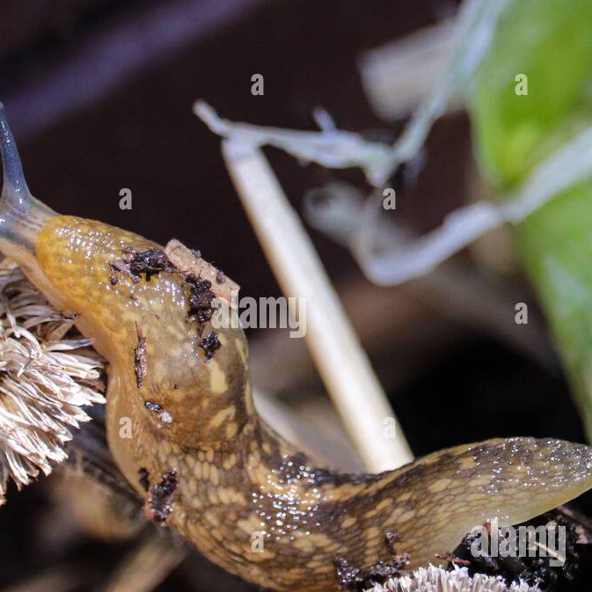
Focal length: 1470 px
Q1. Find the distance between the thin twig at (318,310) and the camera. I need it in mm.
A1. 131 mm

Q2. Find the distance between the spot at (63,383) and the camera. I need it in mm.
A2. 108 mm

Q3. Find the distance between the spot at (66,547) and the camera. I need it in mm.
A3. 155 mm

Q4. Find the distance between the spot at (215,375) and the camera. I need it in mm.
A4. 111 mm

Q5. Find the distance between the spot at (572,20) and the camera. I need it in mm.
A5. 130 mm

